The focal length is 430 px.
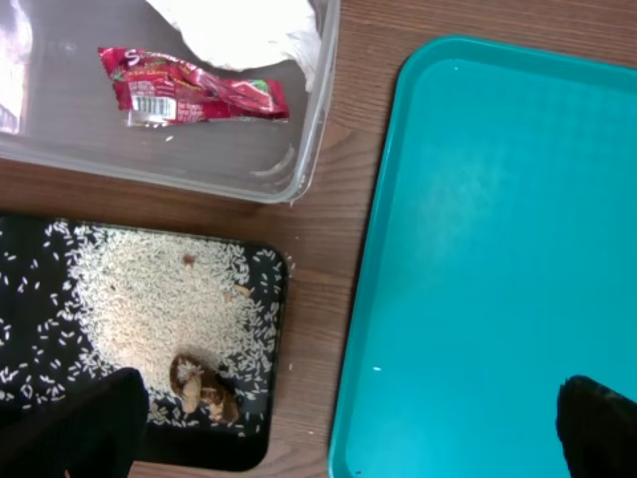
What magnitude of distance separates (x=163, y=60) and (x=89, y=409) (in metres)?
0.300

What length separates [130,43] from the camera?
367 millimetres

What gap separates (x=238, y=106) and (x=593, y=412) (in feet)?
1.029

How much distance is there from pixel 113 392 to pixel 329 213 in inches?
11.51

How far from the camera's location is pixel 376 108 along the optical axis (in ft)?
1.184

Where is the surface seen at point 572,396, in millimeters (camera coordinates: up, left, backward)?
(-33, -54, -86)

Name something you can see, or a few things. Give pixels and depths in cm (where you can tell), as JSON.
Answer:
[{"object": "red wrapper", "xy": [194, 97], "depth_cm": 34.6}, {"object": "clear tub", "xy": [313, 120]}, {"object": "crumpled tissue", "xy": [247, 32], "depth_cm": 32.3}]

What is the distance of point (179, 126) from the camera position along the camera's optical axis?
0.368m

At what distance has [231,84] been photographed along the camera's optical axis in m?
0.331

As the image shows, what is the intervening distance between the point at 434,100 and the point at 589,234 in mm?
178

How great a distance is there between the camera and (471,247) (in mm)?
362

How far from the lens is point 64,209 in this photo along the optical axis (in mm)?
384

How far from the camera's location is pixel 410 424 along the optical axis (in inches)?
14.79

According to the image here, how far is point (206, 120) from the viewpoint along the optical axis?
35.6 cm

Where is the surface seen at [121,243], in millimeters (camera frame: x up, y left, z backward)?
(-4, 166, -379)

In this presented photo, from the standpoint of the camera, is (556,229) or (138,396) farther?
(556,229)
